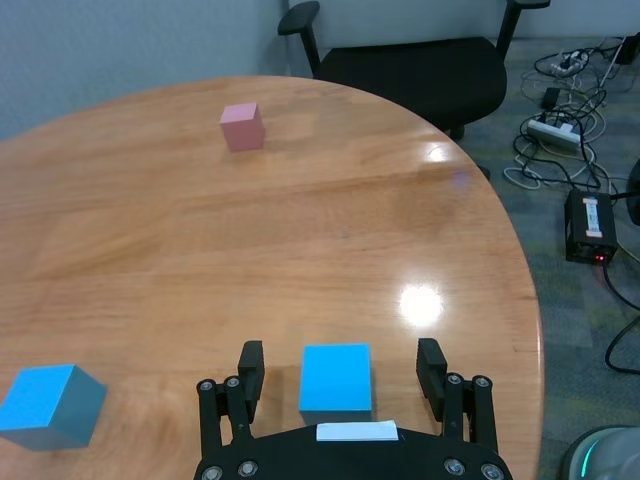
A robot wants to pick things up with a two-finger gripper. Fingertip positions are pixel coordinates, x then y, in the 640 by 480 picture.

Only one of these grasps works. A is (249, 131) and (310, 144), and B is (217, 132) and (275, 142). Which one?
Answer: B

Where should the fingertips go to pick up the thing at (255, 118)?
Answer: [[220, 139], [274, 131]]

